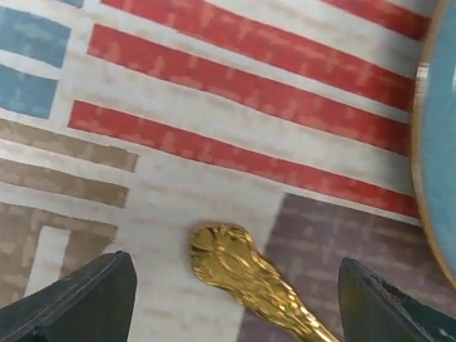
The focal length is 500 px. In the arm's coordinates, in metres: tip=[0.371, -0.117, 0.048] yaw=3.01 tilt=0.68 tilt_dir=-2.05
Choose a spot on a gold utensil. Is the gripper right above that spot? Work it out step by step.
Gold utensil: at (228, 262)
Spot straight below the gripper: (202, 228)
Error right in the picture ~ 0.010 m
Error up in the picture ~ -0.015 m
Picture right, in the arm's axes = (cos(yaw), sin(yaw)) = (cos(3.01), sin(3.01)) = (-0.991, 0.131)
Picture up, in the arm's axes = (-sin(yaw), cos(yaw)) = (-0.131, -0.991)
Move = error right * picture right + error up * picture up = 0.010 * (-0.991, 0.131) + (-0.015) * (-0.131, -0.991) = (-0.008, 0.016) m
New position = tip + move = (0.371, -0.117) + (-0.008, 0.016) = (0.363, -0.101) m
Length of the move = sqrt((-0.008)**2 + 0.016**2) = 0.018 m
Lined up (within 0.02 m)? 0.018 < 0.02, so yes
